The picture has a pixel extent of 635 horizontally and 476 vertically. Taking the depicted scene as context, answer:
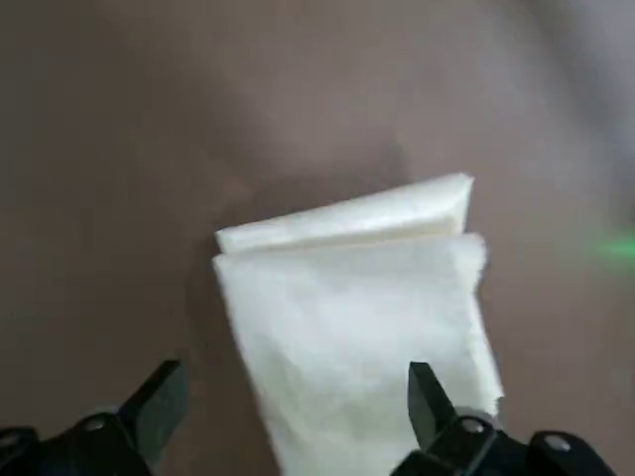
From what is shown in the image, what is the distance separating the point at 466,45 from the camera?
1.248ft

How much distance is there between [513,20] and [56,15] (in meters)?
0.433

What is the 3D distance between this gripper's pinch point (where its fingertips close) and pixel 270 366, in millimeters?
92

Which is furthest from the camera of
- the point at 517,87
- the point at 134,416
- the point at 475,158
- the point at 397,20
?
the point at 517,87

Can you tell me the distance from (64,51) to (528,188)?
43.1 cm

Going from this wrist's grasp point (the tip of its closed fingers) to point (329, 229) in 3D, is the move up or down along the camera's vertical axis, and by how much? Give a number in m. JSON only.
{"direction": "up", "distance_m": 0.060}

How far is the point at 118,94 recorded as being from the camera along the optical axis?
22.4 cm

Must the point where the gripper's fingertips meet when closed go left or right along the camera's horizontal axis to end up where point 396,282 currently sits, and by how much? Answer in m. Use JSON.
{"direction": "right", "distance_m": 0.055}

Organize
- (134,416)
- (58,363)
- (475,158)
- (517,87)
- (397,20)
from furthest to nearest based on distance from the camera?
(517,87) → (475,158) → (397,20) → (58,363) → (134,416)

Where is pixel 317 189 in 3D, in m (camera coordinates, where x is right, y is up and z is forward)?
(-0.001, 0.040, 0.289)

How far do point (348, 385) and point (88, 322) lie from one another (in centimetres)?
15.5

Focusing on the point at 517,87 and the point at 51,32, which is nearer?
the point at 51,32

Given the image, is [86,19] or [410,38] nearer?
[86,19]

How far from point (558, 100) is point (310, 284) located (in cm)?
42.0

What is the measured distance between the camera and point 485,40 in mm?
396

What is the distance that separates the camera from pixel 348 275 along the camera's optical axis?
237mm

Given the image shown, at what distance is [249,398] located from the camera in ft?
0.842

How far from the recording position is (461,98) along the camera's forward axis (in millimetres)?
375

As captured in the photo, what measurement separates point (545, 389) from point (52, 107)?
0.517m

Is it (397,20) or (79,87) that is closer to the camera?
(79,87)

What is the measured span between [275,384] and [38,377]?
0.422 feet

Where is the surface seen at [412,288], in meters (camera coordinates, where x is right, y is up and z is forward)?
(0.056, -0.027, 0.234)

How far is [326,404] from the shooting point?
24.0 cm

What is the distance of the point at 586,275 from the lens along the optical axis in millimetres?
484

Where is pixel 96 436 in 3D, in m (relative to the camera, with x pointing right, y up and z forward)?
(-0.053, -0.046, 0.092)

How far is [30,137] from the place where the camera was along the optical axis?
0.203 metres

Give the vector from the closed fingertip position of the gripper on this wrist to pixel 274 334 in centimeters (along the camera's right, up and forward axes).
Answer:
(-1.9, -0.6, 8.2)
